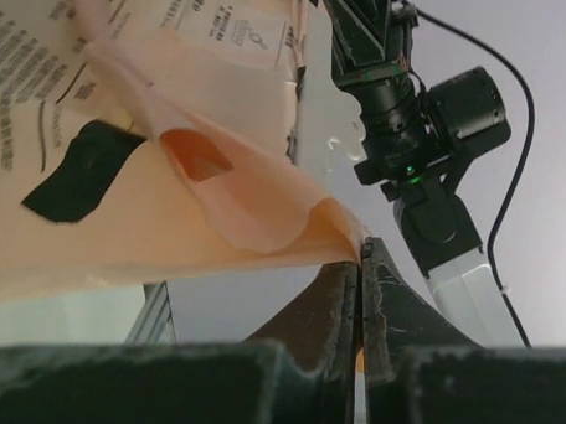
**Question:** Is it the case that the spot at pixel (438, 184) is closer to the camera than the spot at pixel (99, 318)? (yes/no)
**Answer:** yes

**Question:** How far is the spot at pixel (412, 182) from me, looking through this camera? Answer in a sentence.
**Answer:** The camera is 16.7 inches from the spot at pixel (412, 182).

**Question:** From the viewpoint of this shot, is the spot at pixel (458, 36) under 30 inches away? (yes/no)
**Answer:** yes

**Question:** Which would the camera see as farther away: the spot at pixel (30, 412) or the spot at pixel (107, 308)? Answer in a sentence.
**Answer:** The spot at pixel (107, 308) is deeper.

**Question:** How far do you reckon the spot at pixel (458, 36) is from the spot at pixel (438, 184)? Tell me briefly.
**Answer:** roughly 10.1 inches

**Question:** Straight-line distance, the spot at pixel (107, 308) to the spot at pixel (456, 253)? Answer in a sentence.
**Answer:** They're about 14.8 inches apart.

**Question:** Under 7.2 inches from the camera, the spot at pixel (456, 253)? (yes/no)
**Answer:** no

